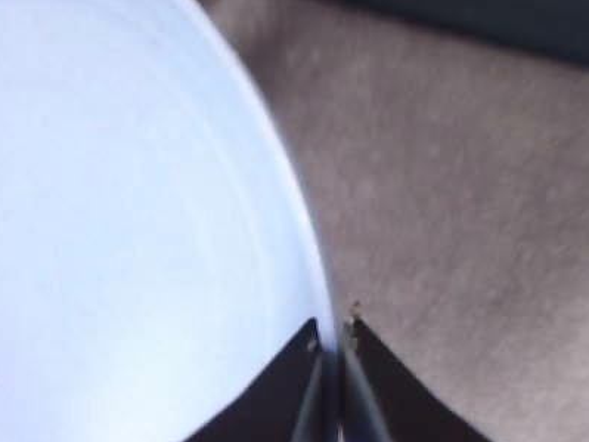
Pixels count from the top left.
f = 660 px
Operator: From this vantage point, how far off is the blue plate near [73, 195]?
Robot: 17.2 cm
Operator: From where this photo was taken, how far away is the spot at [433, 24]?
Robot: 29.7 cm
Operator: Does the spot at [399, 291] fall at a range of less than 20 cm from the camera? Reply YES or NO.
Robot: NO
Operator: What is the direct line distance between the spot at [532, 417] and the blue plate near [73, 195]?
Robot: 20.2 cm
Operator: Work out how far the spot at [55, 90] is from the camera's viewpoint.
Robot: 16.3 cm
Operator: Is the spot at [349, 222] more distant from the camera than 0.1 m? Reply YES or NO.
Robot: YES
